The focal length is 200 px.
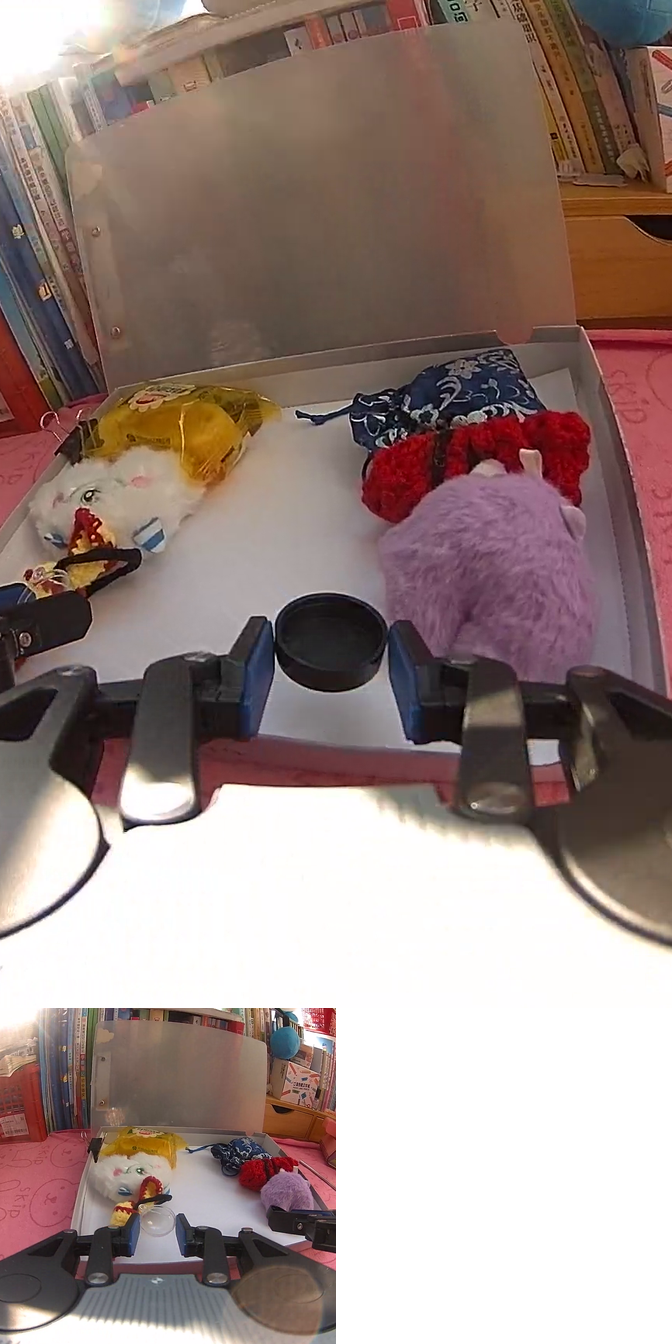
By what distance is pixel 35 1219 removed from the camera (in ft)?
0.611

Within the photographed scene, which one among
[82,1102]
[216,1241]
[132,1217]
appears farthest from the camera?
[82,1102]

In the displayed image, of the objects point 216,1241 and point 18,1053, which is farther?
point 18,1053

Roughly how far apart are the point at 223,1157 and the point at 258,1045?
23.8 cm

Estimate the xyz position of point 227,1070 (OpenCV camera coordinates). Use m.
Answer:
(0.109, -0.189, 0.316)

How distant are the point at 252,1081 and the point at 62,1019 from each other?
1.149 ft

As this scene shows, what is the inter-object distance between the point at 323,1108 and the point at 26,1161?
70.1cm

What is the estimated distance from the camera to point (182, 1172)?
282mm

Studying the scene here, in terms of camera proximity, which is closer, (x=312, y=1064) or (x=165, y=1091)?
(x=165, y=1091)

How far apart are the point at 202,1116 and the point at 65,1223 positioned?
0.280 metres

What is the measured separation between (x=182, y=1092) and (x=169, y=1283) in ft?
1.057

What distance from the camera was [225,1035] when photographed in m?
0.287

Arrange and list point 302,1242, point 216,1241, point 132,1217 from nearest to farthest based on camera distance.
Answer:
point 216,1241 → point 132,1217 → point 302,1242

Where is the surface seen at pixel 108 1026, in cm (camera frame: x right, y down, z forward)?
(-9.5, -24.7, 25.3)

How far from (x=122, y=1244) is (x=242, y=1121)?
33.4cm

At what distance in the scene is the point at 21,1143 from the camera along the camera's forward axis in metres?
0.301

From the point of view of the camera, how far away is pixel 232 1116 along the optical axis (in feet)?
1.146

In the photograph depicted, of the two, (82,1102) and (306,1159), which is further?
(306,1159)

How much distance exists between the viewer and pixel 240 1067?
314 millimetres

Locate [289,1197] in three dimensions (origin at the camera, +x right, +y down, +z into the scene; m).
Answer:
(0.146, 0.026, 0.209)

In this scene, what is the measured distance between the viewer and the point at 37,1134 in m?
0.304

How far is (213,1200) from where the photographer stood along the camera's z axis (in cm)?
24.5

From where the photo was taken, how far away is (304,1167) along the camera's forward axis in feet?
1.132
